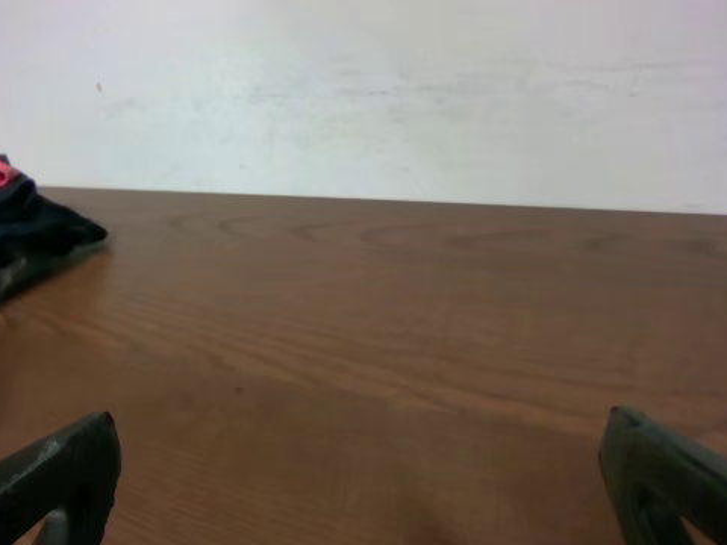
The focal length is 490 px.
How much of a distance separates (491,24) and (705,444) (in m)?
0.43

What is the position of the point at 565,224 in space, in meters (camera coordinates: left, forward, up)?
(-0.223, 0.544, 0.053)

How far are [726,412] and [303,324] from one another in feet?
1.01

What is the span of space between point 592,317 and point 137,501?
353mm

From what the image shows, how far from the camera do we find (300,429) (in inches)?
12.86

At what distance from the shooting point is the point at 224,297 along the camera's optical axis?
1.582 feet

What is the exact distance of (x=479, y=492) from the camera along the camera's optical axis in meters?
0.27

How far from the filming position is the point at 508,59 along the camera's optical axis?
1.718ft

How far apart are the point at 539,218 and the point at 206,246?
39.1 centimetres

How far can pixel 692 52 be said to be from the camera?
0.47 metres

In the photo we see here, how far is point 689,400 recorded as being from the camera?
316mm

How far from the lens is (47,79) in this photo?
762mm

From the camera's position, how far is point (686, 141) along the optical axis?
0.50m

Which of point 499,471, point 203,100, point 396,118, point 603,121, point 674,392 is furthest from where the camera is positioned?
point 203,100

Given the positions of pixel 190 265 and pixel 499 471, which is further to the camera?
pixel 190 265

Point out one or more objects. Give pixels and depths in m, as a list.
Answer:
- white wall [406, 91]: 0.578 m

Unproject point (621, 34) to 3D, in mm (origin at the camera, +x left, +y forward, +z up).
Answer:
(-252, 478, 233)

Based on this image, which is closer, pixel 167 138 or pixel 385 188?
pixel 385 188
